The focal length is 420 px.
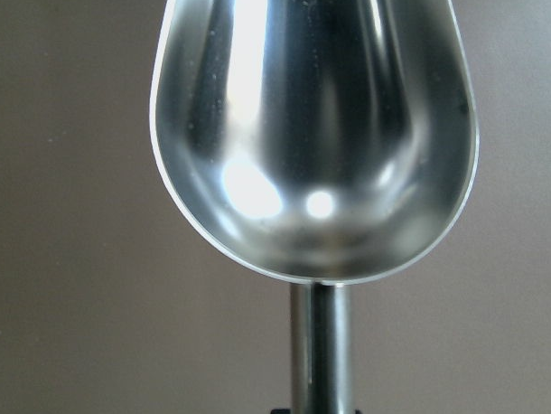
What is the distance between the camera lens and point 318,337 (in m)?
0.109

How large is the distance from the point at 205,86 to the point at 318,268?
0.072 meters

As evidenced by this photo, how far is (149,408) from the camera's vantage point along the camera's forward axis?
0.232 metres

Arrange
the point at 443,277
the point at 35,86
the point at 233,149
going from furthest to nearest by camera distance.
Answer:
the point at 443,277 > the point at 35,86 > the point at 233,149

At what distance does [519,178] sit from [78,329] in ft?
0.891

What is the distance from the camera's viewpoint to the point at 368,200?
144mm

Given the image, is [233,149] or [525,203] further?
[525,203]

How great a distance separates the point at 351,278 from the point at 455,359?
0.164 metres

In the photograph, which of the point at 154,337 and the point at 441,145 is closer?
the point at 441,145

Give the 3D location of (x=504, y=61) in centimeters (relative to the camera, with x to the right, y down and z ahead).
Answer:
(14.0, -8.9, 25.3)

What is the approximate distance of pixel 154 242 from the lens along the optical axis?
23.3 cm

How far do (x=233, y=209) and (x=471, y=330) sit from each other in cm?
18.8

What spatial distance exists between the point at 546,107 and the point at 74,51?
28.0 centimetres

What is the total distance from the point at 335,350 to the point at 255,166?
0.214 ft

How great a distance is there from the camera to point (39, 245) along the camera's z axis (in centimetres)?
22.7

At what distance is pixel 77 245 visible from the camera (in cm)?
22.9

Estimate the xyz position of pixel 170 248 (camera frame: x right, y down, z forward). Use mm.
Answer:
(-59, 23, 234)

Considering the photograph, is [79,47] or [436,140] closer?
[436,140]

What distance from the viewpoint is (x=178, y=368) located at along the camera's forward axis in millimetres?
234

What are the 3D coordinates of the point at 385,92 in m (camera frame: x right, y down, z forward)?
(0.040, -0.041, 0.150)

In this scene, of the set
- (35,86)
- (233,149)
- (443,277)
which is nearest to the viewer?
(233,149)

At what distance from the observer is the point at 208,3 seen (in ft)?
0.463

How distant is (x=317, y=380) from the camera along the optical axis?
0.347 ft
